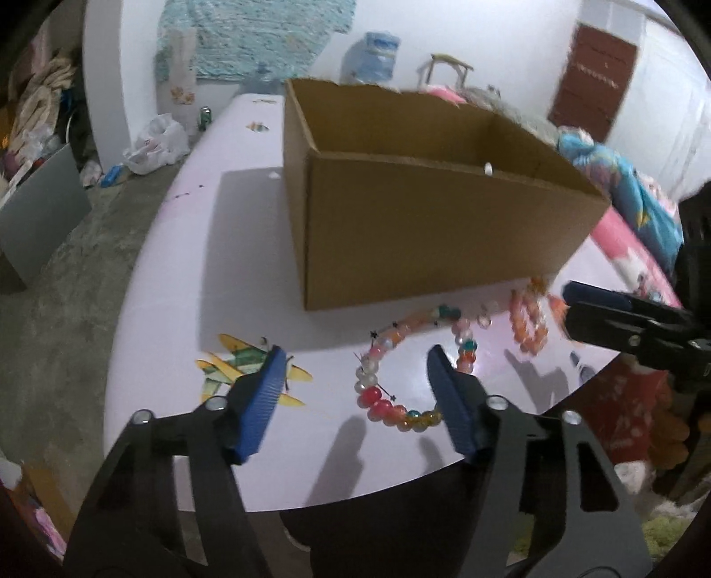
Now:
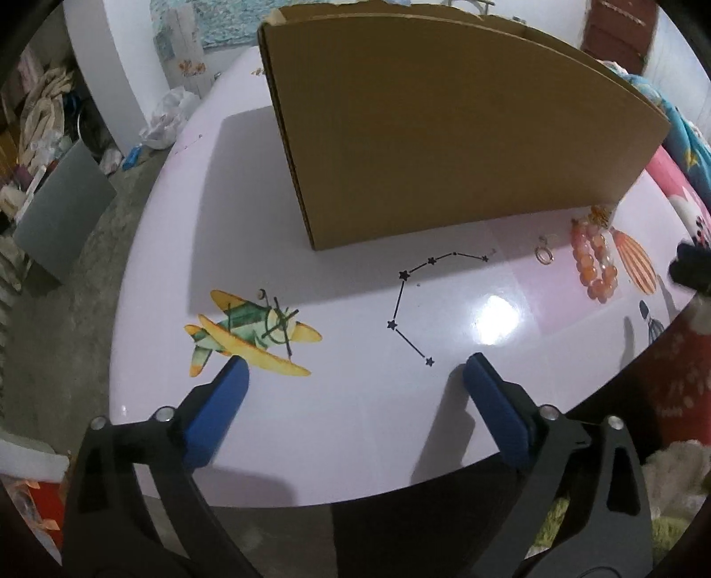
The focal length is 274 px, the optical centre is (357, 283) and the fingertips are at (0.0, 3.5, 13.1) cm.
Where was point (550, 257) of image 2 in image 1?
[488, 322]
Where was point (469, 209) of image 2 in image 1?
[426, 285]
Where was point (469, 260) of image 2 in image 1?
[423, 324]
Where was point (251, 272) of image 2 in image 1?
[253, 322]
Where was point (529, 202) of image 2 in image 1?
[475, 279]
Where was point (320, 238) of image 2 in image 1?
[312, 303]
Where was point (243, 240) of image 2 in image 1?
[245, 295]
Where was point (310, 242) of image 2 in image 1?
[303, 304]
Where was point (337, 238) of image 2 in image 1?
[325, 304]
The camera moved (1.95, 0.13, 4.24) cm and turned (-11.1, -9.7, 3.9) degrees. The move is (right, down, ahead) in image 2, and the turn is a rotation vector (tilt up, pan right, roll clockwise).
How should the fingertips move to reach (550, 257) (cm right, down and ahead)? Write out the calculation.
Match in image 1: (488, 322)
Lens distortion: too large to triangulate
Estimated depth ≈ 14.0 cm
Right of the camera ≈ 12.0 cm
Down from the camera ≈ -1.6 cm
Offset = (right, down, depth) − fingertips = (12.0, -1.6, 14.0) − (0.0, 3.5, 13.1) = (12.0, -5.1, 0.9) cm
Between the fingers? no
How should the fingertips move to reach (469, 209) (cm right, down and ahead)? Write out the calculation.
Match in image 1: (426, 285)
Lens distortion: too large to triangulate
Estimated depth ≈ 14.1 cm
Right of the camera ≈ 6.2 cm
Down from the camera ≈ -4.1 cm
Offset = (right, down, depth) − fingertips = (6.2, -4.1, 14.1) − (0.0, 3.5, 13.1) = (6.2, -7.6, 1.0) cm
Between the fingers? no
